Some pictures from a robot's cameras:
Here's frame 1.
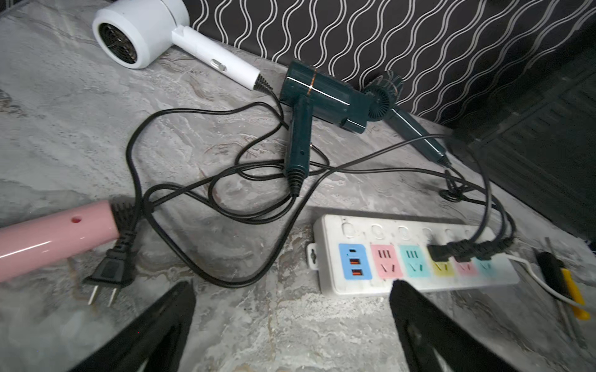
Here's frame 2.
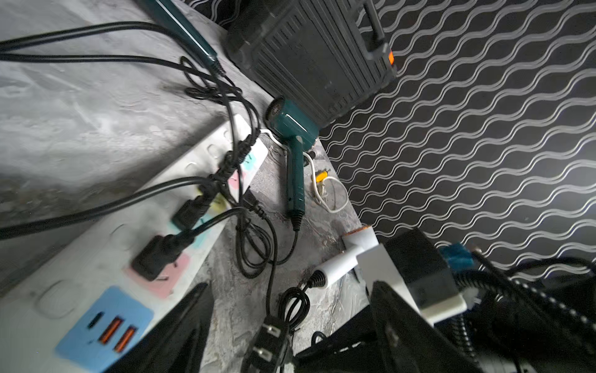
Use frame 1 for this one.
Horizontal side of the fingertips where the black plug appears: left
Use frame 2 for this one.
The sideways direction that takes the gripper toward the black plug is left.
